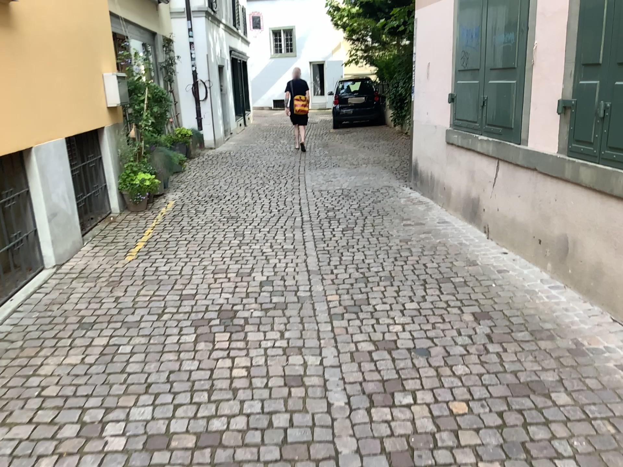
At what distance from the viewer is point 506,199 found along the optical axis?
4.27 meters

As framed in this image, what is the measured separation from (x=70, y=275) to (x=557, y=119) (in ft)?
12.4

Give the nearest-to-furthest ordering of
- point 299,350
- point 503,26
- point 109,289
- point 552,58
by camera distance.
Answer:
point 299,350
point 552,58
point 109,289
point 503,26

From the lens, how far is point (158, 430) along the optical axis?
226 cm

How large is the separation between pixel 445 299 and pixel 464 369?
879 mm

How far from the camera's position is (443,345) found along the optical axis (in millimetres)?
2889

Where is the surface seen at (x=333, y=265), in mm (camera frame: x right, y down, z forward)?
(220, 254, 4191)

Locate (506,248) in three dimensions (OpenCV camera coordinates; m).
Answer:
(1.67, 0.12, 4.32)

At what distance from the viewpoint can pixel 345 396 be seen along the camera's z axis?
2.49 meters

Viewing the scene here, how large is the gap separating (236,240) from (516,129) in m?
2.60

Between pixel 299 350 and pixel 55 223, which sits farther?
pixel 55 223

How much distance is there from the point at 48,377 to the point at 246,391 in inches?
40.8

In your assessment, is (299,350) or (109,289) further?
(109,289)

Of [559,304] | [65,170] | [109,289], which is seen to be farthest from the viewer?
[65,170]

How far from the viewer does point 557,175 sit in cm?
352

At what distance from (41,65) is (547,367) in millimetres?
4133

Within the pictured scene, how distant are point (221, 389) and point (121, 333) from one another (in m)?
0.92

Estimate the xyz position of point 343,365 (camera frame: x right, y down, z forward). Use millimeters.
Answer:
(197, 699, 2760)

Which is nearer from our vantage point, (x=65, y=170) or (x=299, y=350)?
(x=299, y=350)

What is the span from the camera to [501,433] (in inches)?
85.6

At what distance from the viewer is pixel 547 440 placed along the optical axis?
6.95 feet

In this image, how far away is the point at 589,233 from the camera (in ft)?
10.6

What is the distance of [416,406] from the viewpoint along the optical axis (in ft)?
7.82
